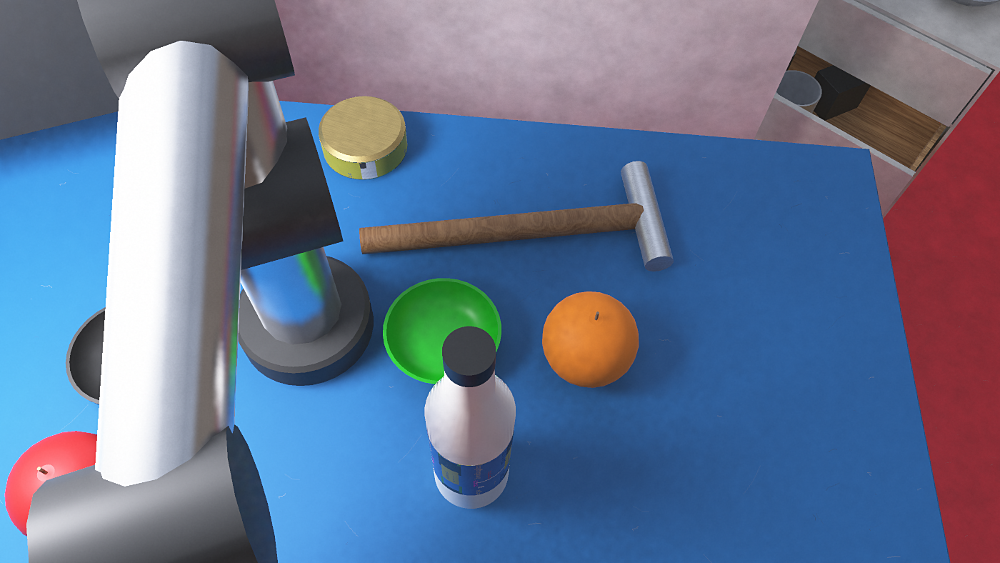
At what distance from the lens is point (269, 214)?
1.609 feet

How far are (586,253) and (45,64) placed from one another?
494 mm

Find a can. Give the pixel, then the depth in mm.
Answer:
(363,137), 758 mm

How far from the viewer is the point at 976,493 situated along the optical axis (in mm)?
1552

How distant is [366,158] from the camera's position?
74.8 centimetres

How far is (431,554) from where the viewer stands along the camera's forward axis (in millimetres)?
599

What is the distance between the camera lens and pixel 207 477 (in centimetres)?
38.4

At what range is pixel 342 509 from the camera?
61.5 centimetres

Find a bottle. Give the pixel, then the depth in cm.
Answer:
(470,421), 47.7 cm

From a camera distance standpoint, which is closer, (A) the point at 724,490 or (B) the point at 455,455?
(B) the point at 455,455

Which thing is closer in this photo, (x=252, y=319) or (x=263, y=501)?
(x=263, y=501)

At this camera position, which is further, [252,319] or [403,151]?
[403,151]

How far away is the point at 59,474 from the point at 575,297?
40.1 cm

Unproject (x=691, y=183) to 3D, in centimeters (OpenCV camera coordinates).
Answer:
(19.2, -9.8, 78.4)

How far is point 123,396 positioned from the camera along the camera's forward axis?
1.278 feet

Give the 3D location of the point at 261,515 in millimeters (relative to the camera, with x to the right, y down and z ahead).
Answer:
(-132, 129, 432)

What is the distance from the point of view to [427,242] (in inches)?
28.33

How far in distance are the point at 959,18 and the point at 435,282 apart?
1.073 metres

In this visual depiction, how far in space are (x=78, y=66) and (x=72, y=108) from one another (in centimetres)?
4.9
